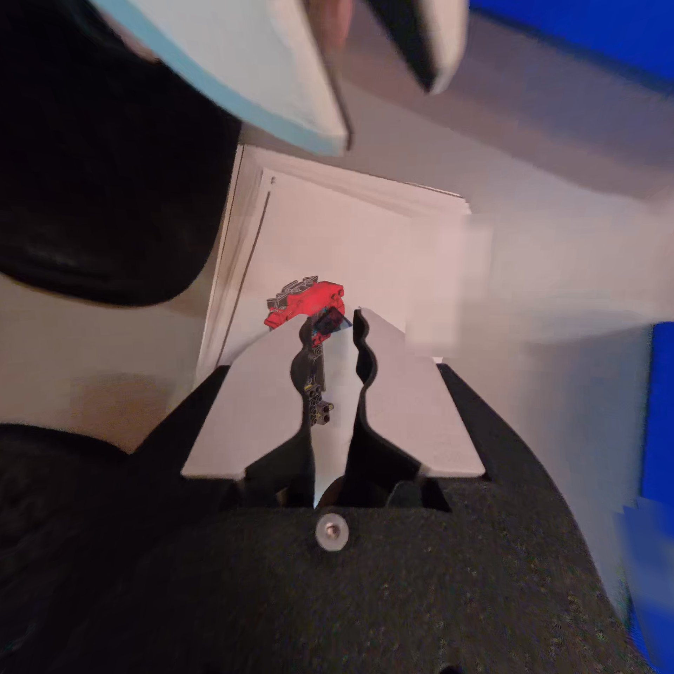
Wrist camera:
distance camera the surface at x=90, y=52
(A) 35 mm (B) 85 mm (C) 55 mm (D) 133 mm
D
How far from the camera would you say the red lego assembly at x=309, y=303 is?
(A) 82 mm (B) 115 mm (C) 161 mm
C
How far away does the white booklet at x=350, y=255 sit from the point where this was shot?
(A) 99 mm (B) 62 mm (C) 38 mm (D) 160 mm
D
The surface at x=374, y=47 and the white booklet at x=350, y=255: distance?
(A) 112 mm (B) 66 mm
A
Compute the depth of the surface at x=323, y=407 in camera coordinates.
(A) 107 mm (B) 162 mm (C) 371 mm (D) 245 mm
B
State how much farther from the camera the surface at x=19, y=139 is than the surface at x=547, y=547.
(A) 179 mm (B) 83 mm
B
depth from camera for the surface at x=149, y=255
(A) 420 mm (B) 246 mm (C) 144 mm (D) 719 mm
C
